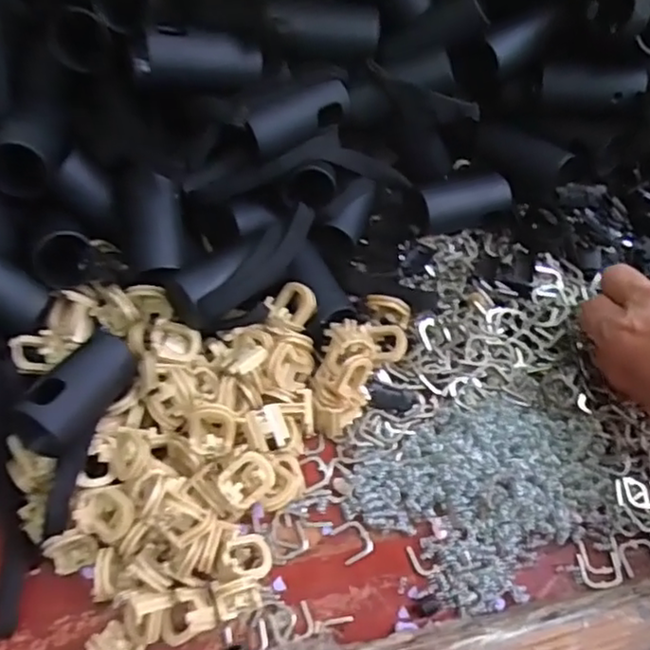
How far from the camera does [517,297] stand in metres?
0.393

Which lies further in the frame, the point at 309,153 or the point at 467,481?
the point at 309,153

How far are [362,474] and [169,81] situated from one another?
22.3 cm

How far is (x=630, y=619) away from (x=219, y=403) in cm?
21.5

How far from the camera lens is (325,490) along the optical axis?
0.350m

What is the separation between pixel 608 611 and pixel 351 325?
183 mm

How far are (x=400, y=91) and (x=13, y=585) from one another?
0.323 metres

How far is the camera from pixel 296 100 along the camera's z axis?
0.361m

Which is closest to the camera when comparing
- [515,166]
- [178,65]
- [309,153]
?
[178,65]

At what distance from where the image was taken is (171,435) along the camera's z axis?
34.0 cm

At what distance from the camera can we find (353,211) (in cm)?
39.7

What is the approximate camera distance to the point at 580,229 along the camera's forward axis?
40.9cm

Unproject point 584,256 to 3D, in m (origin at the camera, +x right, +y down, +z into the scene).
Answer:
(0.157, -0.042, 0.406)

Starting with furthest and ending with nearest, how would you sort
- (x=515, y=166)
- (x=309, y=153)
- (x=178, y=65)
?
(x=515, y=166) → (x=309, y=153) → (x=178, y=65)

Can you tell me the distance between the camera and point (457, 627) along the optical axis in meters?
0.310

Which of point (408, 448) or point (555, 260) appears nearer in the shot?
point (408, 448)

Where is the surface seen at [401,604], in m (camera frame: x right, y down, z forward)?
(0.037, 0.134, 0.321)

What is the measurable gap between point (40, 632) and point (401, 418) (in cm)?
20.7

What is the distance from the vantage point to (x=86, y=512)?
0.319m

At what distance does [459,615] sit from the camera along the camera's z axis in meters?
0.316

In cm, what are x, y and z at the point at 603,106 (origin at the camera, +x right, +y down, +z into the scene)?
(16.5, -13.0, 39.9)

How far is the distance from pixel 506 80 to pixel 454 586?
28.6cm

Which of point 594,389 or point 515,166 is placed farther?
point 515,166
